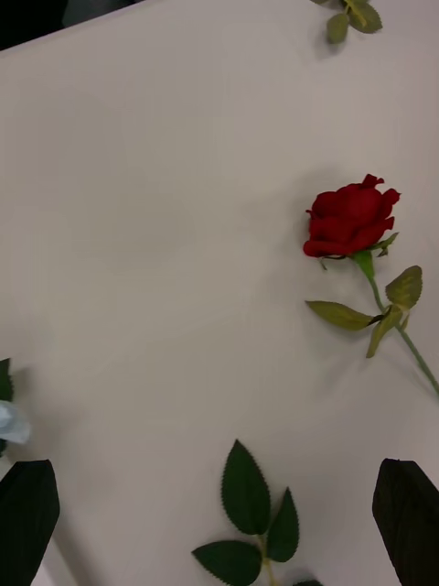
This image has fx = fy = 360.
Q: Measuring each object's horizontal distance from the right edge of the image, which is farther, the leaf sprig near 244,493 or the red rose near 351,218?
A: The leaf sprig.
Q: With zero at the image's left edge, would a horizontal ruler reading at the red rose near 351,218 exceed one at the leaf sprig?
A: Yes.
